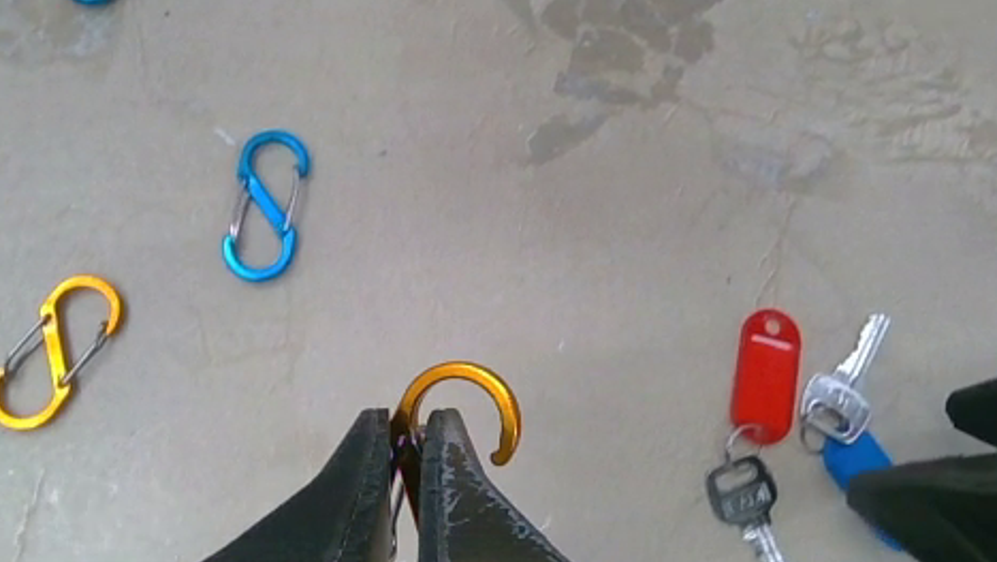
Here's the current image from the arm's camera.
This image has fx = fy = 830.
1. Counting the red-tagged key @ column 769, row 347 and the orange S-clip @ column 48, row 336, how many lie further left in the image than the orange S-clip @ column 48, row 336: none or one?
none
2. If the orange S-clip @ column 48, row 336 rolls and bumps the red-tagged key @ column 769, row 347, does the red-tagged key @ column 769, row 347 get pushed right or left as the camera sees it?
right
